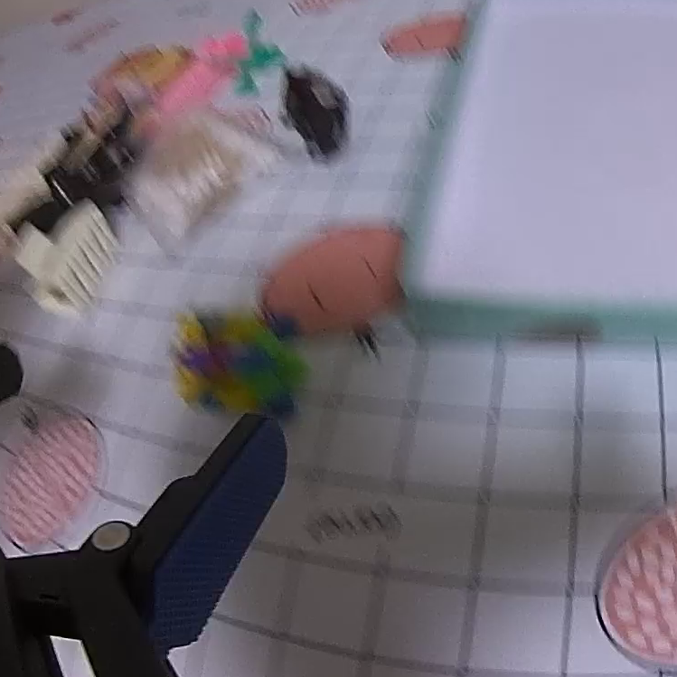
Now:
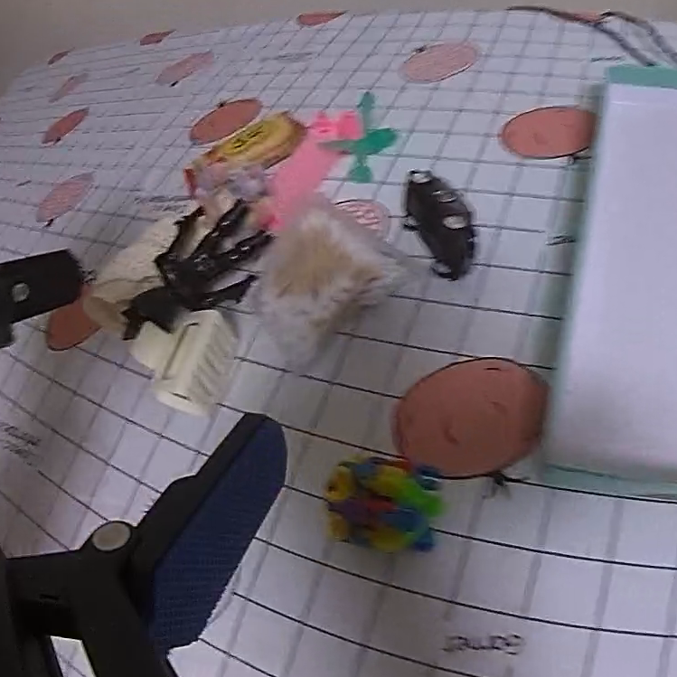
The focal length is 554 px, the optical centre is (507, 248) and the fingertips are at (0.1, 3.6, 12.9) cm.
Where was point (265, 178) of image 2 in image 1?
[151, 92]
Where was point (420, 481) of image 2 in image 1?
[281, 339]
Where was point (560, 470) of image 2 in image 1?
[426, 303]
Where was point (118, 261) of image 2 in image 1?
[11, 182]
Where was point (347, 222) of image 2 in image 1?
[227, 121]
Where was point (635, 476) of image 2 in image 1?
[516, 309]
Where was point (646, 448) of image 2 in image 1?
[527, 283]
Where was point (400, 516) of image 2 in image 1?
[253, 367]
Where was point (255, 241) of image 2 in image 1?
[140, 150]
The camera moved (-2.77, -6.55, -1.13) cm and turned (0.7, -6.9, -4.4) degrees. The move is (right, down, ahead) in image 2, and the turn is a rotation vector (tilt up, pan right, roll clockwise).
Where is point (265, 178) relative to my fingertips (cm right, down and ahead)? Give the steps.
Match in image 1: (151, 92)
Lens distortion: too large to triangulate
Depth ≈ 31.1 cm
Right of the camera ≈ -14.7 cm
Down from the camera ≈ -4.2 cm
From the fingertips = (right, down, depth) − fingertips = (-14.7, -4.2, 31.1) − (0.1, 3.6, 12.9) = (-14.8, -7.8, 18.2) cm
Between the fingers? no
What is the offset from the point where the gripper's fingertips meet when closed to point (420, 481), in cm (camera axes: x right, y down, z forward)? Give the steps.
Match in image 1: (281, 339)
Lens distortion: too large to triangulate
Depth ≈ 20.3 cm
Right of the camera ≈ -3.4 cm
Down from the camera ≈ 9.2 cm
From the fingertips = (right, down, depth) − fingertips = (-3.4, 9.2, 20.3) − (0.1, 3.6, 12.9) = (-3.5, 5.6, 7.4) cm
Between the fingers? no
